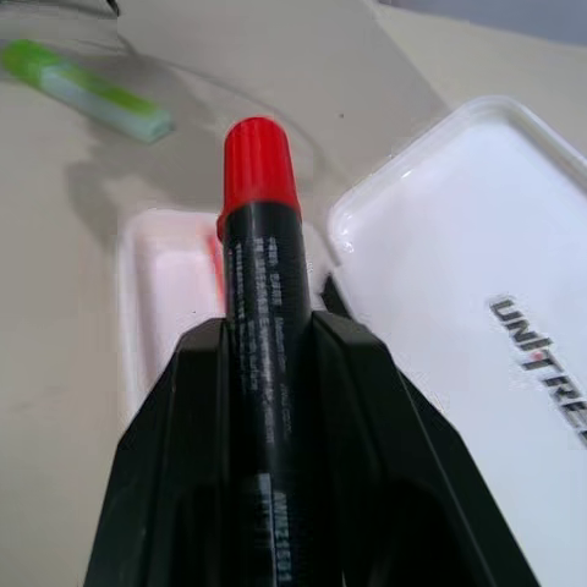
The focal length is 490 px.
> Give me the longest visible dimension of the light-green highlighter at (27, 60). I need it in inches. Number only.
4.6
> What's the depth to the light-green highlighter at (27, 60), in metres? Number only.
0.296
